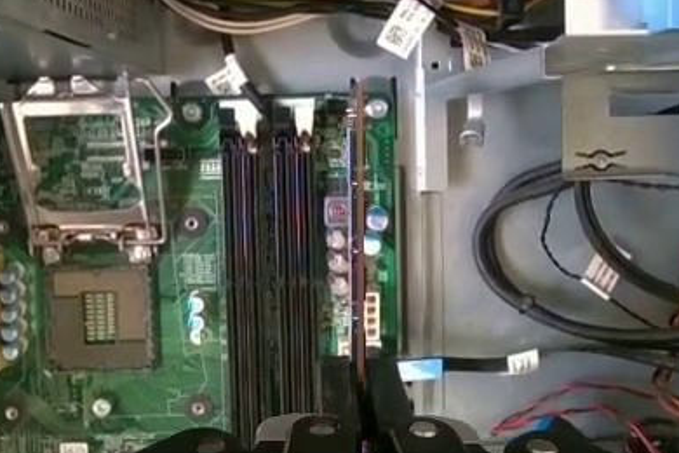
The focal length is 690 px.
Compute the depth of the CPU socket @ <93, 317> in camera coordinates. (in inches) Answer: 10.7 in
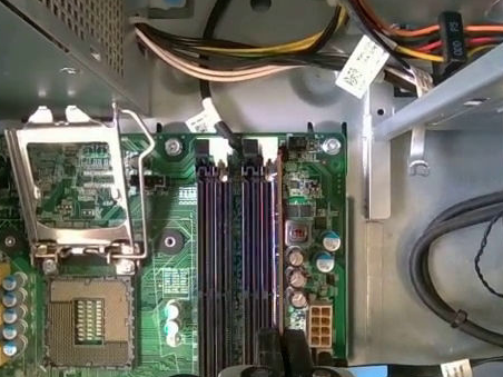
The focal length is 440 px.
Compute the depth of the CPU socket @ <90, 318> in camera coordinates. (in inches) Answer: 7.9 in
